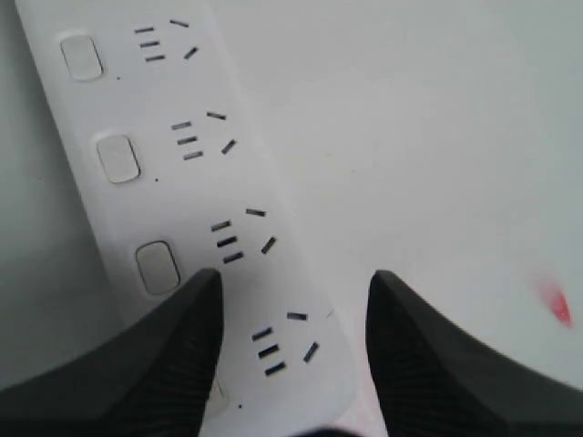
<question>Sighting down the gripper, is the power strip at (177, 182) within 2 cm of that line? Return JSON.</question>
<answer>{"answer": false}</answer>
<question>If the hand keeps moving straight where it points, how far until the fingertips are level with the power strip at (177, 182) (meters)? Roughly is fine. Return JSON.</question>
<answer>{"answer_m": 0.06}</answer>
